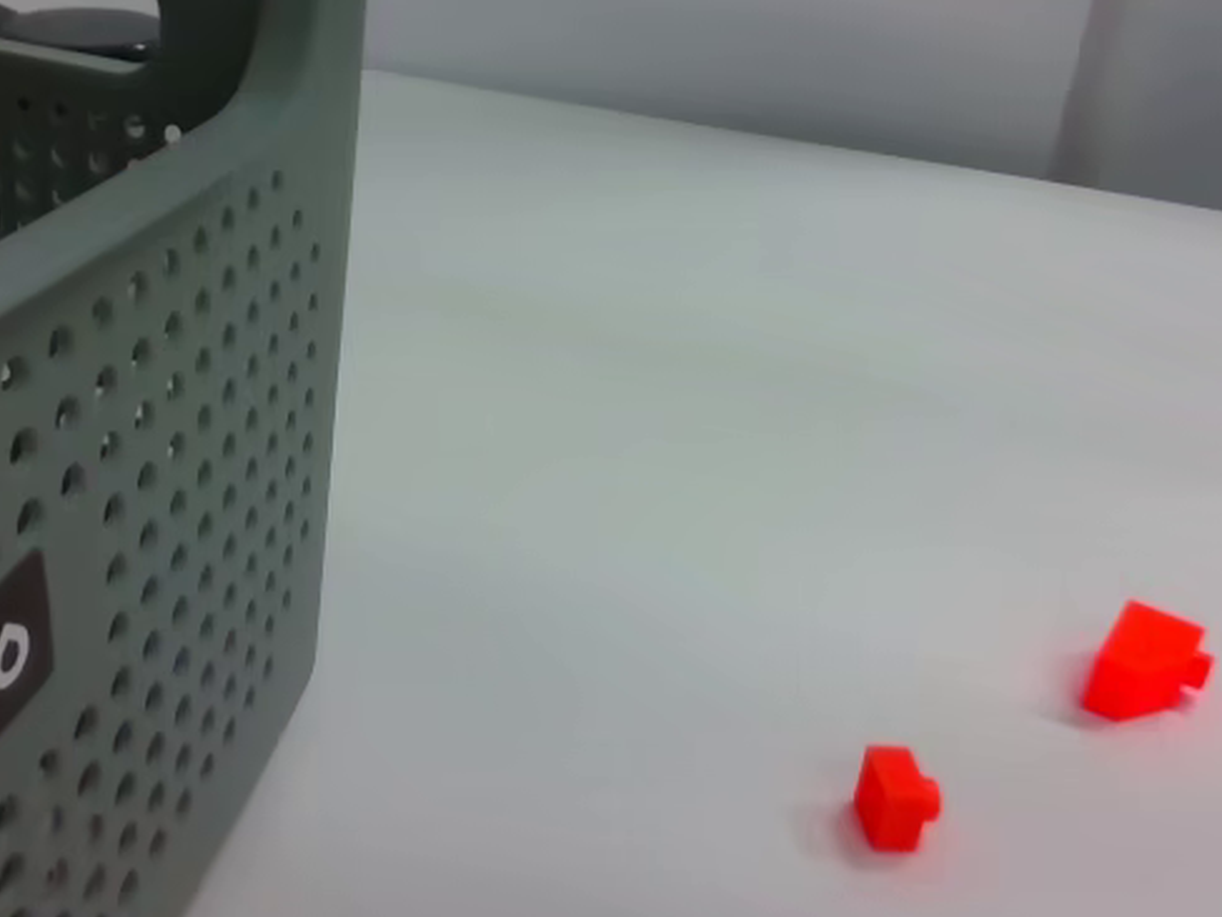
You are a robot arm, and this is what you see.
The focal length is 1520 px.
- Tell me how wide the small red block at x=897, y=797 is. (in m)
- 0.019 meters
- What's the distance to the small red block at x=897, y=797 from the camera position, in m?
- 0.316 meters
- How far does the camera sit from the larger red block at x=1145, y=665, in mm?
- 364 millimeters
